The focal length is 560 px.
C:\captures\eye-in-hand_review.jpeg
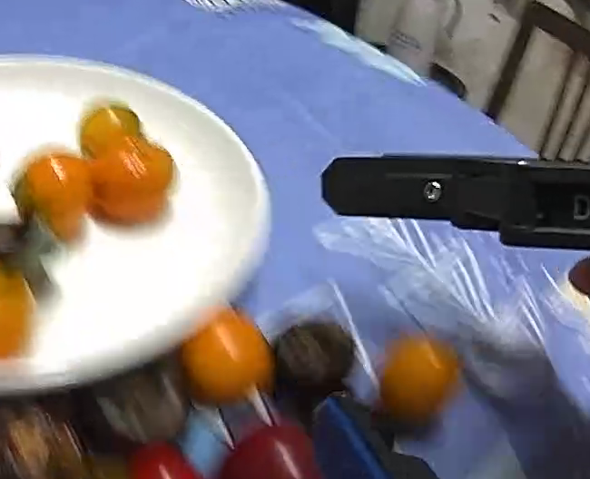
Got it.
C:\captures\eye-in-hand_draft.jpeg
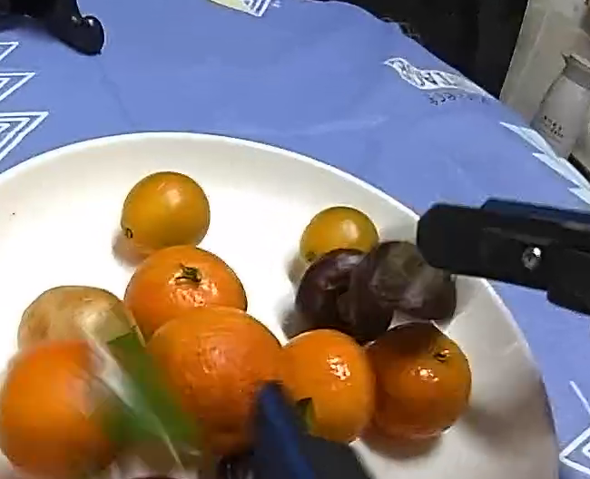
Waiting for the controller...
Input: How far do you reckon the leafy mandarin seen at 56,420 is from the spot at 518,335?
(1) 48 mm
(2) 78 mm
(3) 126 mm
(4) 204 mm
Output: 4
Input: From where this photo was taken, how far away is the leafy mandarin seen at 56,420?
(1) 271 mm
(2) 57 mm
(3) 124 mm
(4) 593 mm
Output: 3
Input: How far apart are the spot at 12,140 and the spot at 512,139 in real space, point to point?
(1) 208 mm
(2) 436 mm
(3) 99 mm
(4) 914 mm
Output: 2
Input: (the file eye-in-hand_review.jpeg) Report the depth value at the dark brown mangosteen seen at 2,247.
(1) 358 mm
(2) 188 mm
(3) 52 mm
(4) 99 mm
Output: 2
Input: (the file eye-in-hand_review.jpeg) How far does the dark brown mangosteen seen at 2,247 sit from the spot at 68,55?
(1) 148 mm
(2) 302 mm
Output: 2
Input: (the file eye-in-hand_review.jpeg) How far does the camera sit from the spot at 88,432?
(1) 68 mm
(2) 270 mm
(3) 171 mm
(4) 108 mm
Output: 3
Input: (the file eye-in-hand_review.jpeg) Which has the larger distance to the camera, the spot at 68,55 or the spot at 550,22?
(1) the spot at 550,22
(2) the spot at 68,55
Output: 1
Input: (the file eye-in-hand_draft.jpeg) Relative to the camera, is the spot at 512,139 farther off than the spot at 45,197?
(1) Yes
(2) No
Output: 1
